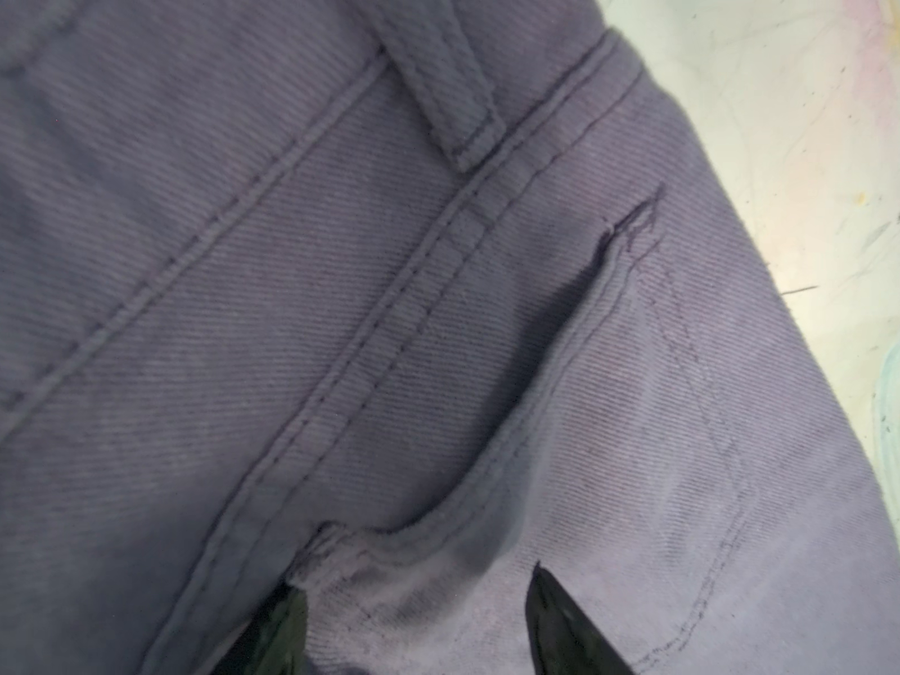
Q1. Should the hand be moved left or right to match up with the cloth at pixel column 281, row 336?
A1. Left

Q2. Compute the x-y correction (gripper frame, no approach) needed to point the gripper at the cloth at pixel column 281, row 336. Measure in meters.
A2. 0.029 meters to the left; 0.055 meters up

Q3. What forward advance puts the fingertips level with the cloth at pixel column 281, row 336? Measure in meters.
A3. 0.009 meters

